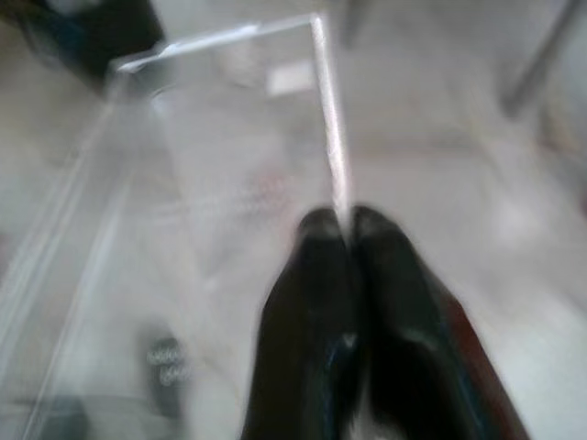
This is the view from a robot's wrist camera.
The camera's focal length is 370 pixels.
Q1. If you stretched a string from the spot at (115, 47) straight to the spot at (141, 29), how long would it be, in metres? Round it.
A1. 0.07m

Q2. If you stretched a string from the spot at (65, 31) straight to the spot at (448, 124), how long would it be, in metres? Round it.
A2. 0.85m

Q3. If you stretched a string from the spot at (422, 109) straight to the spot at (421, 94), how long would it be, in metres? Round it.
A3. 0.04m

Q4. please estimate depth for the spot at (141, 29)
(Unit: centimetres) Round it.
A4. 85cm

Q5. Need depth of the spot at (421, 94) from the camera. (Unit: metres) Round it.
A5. 0.86m

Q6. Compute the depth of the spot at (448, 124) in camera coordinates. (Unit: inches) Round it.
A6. 33in

